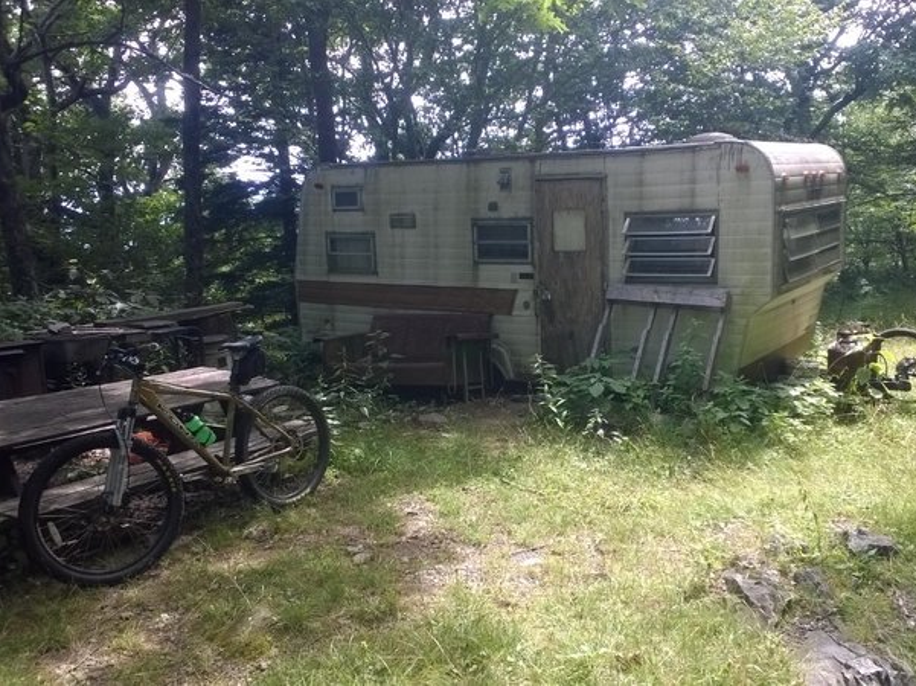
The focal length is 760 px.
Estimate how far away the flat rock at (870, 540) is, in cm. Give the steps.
Edges: (843, 541), (898, 544)
Actual size ~ 30.0 cm
Apparent size = sqrt((898 - 843)**2 + (544 - 541)**2) = 55 px
Distance from the camera = focal length * actual size / apparent size = 760 * 30.0 / 55 = 414.5 cm
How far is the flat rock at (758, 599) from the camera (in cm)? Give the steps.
Edges: (726, 570), (782, 614)
Actual size ~ 34.3 cm
Apparent size = sqrt((782 - 726)**2 + (614 - 570)**2) = 71 px
Distance from the camera = focal length * actual size / apparent size = 760 * 34.3 / 71 = 367.2 cm
